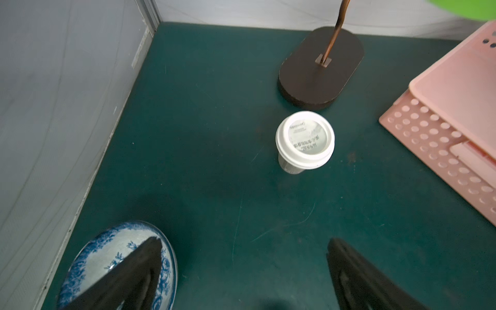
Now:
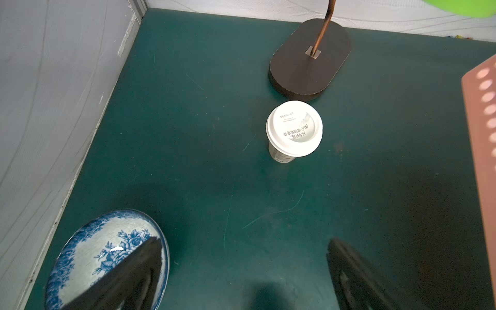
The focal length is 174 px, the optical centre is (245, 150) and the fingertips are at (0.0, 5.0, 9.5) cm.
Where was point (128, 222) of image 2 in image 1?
[137, 233]
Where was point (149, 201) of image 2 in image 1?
[159, 212]
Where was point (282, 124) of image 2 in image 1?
[292, 135]
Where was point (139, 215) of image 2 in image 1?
[148, 227]
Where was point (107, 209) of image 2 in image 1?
[117, 221]
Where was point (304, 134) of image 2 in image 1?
[315, 145]
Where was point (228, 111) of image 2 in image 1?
[237, 121]
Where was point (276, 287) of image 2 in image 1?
[287, 306]
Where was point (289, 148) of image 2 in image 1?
[300, 160]
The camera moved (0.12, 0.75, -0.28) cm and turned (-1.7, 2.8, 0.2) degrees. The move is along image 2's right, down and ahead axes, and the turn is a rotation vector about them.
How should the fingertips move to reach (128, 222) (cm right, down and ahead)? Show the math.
In image 1: (137, 233)
Lens distortion: small
Without the rotation = (137, 233) rotated by (1.7, -2.8, -0.2) degrees = (127, 230)
Shift in y = 230 - 222 = 8 px, too small to triangulate
Depth: about 21.1 cm
Right of the camera: about -14.2 cm
Down from the camera: about 8.2 cm
Offset = (right, down, depth) - fingertips = (-14.2, 8.2, 21.1) - (0.0, 5.0, 9.5) = (-14.2, 3.2, 11.6) cm
Between the fingers? no
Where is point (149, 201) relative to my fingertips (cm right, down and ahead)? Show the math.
In image 1: (159, 212)
Lens distortion: small
Without the rotation = (159, 212) rotated by (1.7, -2.8, -0.2) degrees = (149, 208)
Shift in y = 208 - 201 = 7 px, too small to triangulate
Depth: about 25.1 cm
Right of the camera: about -13.8 cm
Down from the camera: about 7.0 cm
Offset = (right, down, depth) - fingertips = (-13.8, 7.0, 25.1) - (0.0, 5.0, 9.5) = (-13.8, 2.0, 15.6) cm
Between the fingers? no
